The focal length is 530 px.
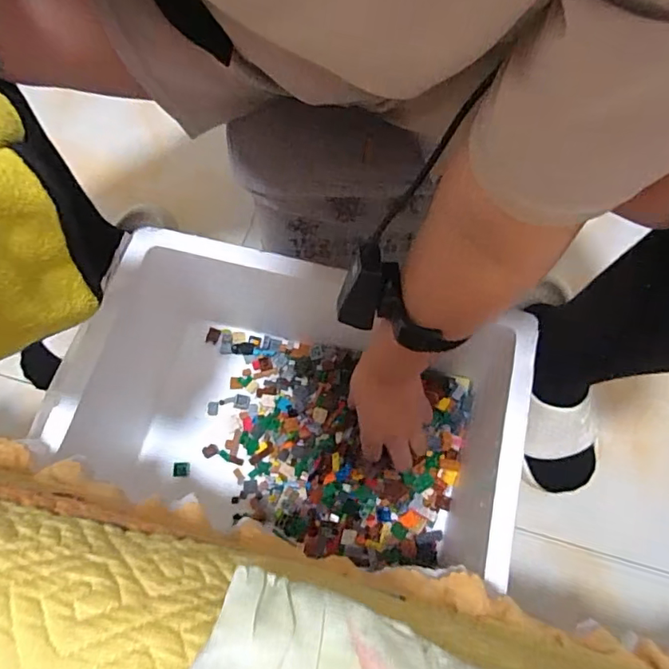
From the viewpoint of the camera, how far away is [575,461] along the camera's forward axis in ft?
2.097

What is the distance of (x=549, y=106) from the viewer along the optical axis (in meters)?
0.224

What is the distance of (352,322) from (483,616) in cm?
23.0

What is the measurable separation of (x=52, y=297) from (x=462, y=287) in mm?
242

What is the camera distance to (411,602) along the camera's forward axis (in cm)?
31.1

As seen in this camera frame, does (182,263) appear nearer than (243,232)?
Yes

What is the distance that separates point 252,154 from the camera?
1.646ft

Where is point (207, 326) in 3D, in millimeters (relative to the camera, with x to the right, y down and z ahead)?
(-164, -10, 691)

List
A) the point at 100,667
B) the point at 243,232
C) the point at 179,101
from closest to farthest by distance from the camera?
the point at 100,667
the point at 179,101
the point at 243,232

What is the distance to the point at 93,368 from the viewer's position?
19.49 inches

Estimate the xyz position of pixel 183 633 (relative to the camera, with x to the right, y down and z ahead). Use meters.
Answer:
(-0.055, 0.108, 0.193)

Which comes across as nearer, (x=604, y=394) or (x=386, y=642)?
(x=386, y=642)

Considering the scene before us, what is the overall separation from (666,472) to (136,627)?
26.31 inches

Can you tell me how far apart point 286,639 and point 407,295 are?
26.5 cm

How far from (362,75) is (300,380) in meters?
0.447

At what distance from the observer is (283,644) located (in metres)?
0.177

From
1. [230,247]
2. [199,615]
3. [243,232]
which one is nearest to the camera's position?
[199,615]

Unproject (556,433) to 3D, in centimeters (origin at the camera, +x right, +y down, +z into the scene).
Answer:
(24.6, 10.9, 58.9)

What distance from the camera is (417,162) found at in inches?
19.69

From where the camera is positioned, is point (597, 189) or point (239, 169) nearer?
point (597, 189)

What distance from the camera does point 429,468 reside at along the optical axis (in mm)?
612

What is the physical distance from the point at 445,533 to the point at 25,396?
0.546m

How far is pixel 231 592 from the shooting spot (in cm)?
19.5
